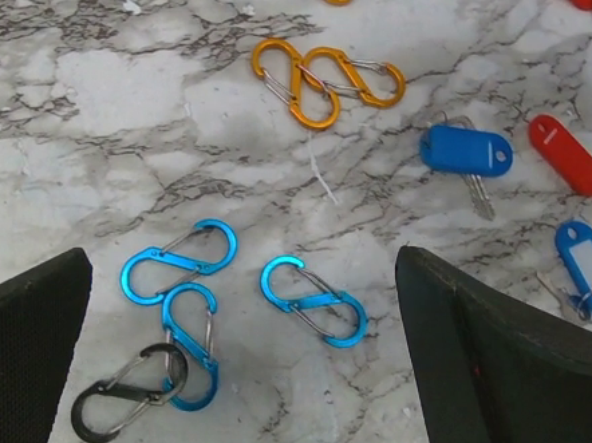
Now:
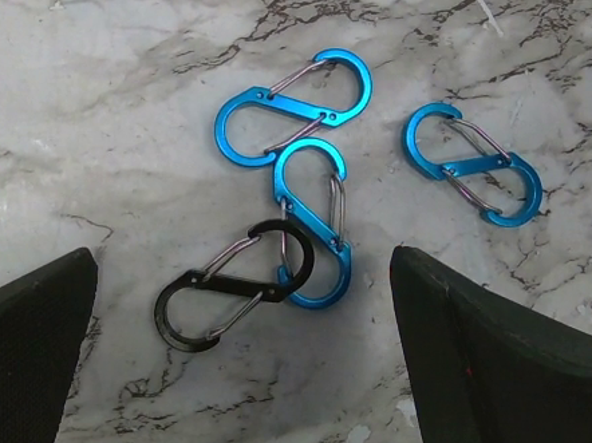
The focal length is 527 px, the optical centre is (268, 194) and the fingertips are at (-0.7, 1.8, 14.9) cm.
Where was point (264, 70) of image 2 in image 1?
[161, 233]
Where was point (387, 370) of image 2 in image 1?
out of view
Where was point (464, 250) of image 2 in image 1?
[310, 365]
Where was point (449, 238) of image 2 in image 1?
[299, 356]
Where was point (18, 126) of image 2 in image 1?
out of view
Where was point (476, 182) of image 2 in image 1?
[319, 313]
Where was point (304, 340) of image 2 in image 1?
[185, 436]
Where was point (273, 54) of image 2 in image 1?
[168, 222]
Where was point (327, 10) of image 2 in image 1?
[207, 190]
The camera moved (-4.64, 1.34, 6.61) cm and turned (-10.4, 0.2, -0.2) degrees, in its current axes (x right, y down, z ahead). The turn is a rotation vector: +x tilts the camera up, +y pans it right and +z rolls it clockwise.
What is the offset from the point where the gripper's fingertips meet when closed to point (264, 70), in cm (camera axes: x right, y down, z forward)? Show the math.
In image 1: (161, 233)
Lens distortion: small
With the camera's turn undone = (161, 233) rotated by (10.4, -0.2, 0.2) degrees = (159, 137)
Disparity in x = 159 - 264 = -105 px
Pixels from centre = 159 - 268 = -109 px
Depth = (focal length * move right - pixels from centre * move ahead) / disparity = (527 * (-4.64) - (-109) * 6.61) / (-105) = (-2445.28 - (-720.49)) / (-105) = -1724.79 / (-105) = 16.4 cm
Right of the camera = (x - centre x) * depth / focal length = (264 - 268) * 16.4 / 527 = -0.1 cm
Down from the camera = (y - centre y) * depth / focal length = (70 - 194) * 16.4 / 527 = -3.9 cm
From the fingertips = (right, down, depth) - fingertips = (-0.1, -3.9, 16.4) - (-0.7, 1.8, 14.9) = (0.6, -5.7, 1.5) cm
Between the fingers? no
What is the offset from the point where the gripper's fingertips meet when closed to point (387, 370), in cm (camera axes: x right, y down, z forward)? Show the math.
In image 1: out of view, so can't triangulate
Depth by eye ≈ 16.5 cm
Right of the camera = (x - centre x) * depth / focal length = (387 - 268) * 16.5 / 527 = 3.7 cm
Down from the camera = (y - centre y) * depth / focal length = (370 - 194) * 16.5 / 527 = 5.5 cm
From the fingertips = (right, down, depth) - fingertips = (3.7, 5.5, 16.5) - (-0.7, 1.8, 14.9) = (4.4, 3.7, 1.6) cm
Between the fingers? no
